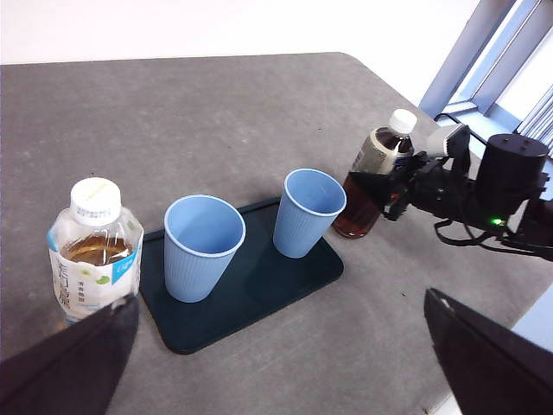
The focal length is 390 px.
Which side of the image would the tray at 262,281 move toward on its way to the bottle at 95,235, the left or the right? left
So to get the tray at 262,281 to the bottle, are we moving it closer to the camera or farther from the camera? closer
